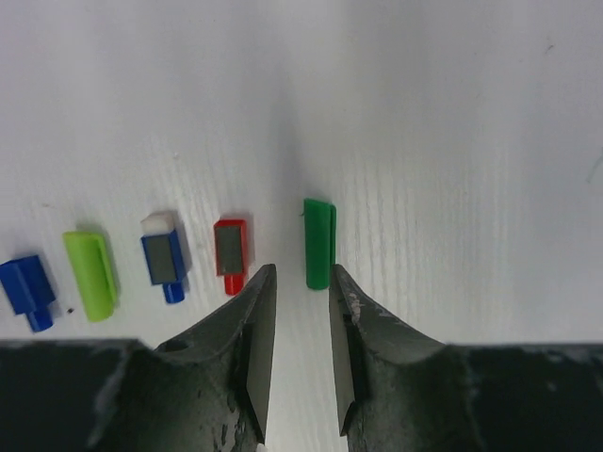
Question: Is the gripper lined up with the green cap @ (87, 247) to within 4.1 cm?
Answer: No.

